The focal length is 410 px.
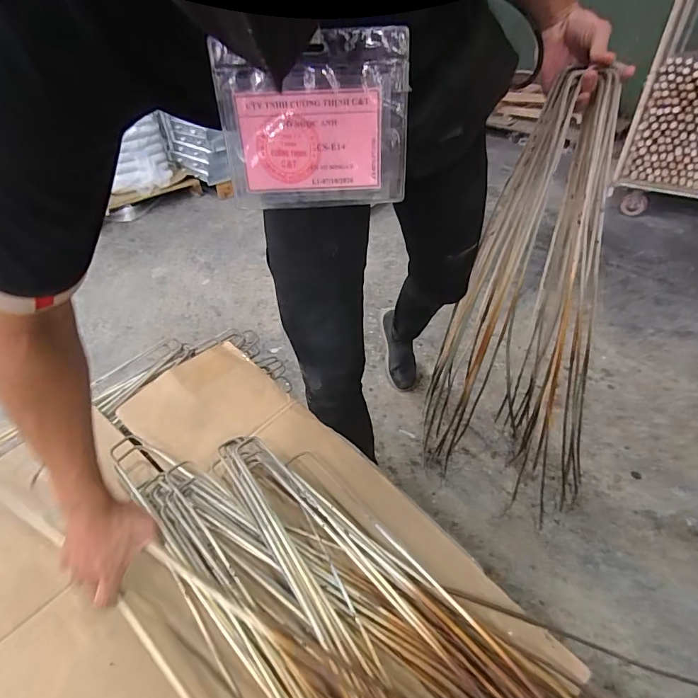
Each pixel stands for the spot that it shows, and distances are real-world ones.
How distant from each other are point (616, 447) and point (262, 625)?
3.465 ft

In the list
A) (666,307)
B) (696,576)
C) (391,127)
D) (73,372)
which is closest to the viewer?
(391,127)

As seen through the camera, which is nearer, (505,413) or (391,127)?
(391,127)

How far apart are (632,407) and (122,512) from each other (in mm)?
1422

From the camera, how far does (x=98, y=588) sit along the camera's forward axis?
1.684 ft

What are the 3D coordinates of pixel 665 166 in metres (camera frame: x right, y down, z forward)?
(1.688, -0.972, 2.204)

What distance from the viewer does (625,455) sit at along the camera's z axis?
1130 mm

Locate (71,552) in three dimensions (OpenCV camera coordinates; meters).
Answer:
(-0.341, 0.250, 0.508)

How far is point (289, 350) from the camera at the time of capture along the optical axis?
62.02 inches

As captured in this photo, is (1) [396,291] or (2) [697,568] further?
(1) [396,291]

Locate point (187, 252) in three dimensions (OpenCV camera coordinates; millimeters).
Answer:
(-883, -527, 2256)

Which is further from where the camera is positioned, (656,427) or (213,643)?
(656,427)

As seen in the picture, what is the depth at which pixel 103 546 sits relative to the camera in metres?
0.503

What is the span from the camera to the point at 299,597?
594 millimetres

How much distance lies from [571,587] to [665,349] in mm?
1056

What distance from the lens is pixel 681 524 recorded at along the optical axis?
1.002 metres

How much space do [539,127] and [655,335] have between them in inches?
51.51

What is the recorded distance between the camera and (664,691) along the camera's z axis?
2.454 feet

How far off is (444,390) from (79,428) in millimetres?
935

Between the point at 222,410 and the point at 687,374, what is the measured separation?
149.0 centimetres

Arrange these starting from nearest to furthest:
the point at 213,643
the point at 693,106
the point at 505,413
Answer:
the point at 213,643
the point at 505,413
the point at 693,106

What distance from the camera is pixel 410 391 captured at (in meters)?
1.358

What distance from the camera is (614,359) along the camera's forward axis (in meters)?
1.481
